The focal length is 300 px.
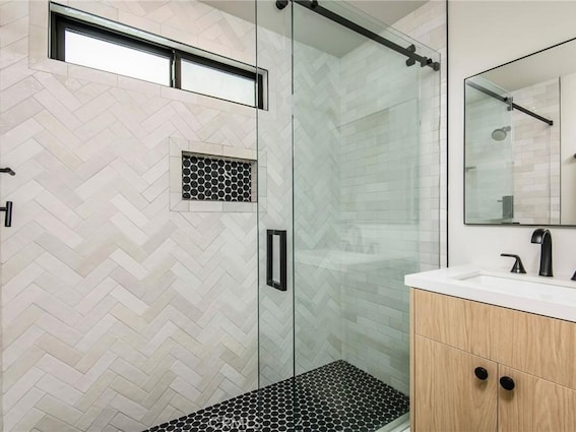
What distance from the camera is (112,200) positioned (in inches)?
69.4

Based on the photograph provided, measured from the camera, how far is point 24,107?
1.55 meters

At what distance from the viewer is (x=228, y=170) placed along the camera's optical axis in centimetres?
224

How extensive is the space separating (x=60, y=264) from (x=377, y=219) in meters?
1.72

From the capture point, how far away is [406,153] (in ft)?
6.06

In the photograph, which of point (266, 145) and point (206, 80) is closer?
point (266, 145)

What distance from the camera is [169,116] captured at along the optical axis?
1.94 metres

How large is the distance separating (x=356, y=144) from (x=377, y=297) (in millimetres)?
863

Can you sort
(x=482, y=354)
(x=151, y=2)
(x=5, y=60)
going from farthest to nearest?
(x=151, y=2) > (x=5, y=60) > (x=482, y=354)

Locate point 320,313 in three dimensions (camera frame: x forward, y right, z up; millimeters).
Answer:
(1485, 160, -478)

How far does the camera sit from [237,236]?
86.7 inches

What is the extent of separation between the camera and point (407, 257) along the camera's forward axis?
1867 mm

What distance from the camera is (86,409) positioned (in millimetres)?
1674

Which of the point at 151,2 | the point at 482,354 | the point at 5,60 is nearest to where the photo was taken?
the point at 482,354

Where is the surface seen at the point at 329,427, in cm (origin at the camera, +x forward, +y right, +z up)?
(156, 22, -109)

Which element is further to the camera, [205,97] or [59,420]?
[205,97]

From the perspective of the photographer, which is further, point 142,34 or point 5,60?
point 142,34

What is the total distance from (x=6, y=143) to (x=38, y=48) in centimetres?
52

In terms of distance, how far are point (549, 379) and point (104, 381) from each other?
2076 mm

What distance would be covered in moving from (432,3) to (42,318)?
2.93 meters

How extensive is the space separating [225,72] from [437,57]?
1.47 m

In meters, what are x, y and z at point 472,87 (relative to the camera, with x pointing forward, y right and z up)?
(1.76, 1.08, 0.75)

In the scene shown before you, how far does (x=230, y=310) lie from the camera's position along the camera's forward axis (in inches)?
85.2
